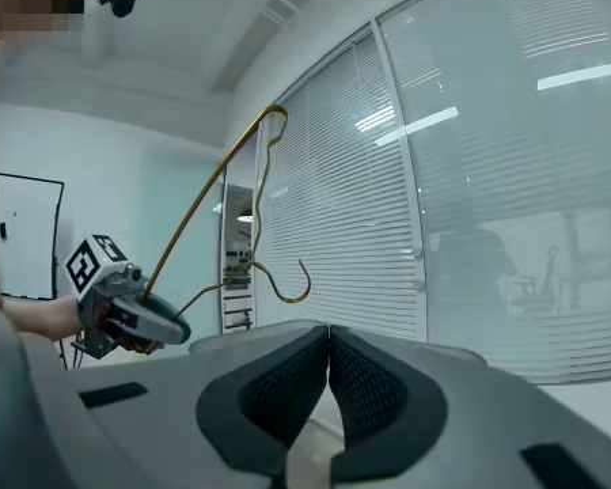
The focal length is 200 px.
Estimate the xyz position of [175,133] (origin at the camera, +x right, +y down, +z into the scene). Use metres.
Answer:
(-1.506, -1.200, 1.961)

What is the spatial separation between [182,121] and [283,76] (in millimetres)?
1489

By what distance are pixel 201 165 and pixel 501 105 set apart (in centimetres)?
245.8

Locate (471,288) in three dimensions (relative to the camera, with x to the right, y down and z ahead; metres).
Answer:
(0.442, 0.132, 0.447)

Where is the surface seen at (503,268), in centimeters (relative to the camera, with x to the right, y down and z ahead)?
(49.4, 7.5, 38.3)

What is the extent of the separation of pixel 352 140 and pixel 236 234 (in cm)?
171.5

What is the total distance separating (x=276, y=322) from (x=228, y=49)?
262.2cm

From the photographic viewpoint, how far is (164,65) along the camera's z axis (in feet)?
5.959

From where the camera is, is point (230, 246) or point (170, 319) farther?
point (230, 246)

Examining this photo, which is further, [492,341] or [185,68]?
[185,68]

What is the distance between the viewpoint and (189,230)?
1.967m

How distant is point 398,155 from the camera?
625 millimetres

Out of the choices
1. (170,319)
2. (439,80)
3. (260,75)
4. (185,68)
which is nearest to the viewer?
(170,319)

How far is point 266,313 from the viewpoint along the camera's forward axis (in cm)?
125.9

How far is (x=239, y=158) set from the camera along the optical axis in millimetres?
2011

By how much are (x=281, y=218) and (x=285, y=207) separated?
0.069 metres

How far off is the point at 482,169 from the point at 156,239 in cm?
236.9

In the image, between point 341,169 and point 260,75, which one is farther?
point 260,75

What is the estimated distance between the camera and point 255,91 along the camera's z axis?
1.634 m

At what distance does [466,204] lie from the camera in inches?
18.03

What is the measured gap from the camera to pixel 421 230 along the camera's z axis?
56.4cm

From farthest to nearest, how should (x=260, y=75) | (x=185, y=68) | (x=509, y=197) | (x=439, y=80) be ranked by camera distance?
(x=185, y=68), (x=260, y=75), (x=439, y=80), (x=509, y=197)

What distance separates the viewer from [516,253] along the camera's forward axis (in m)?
0.356
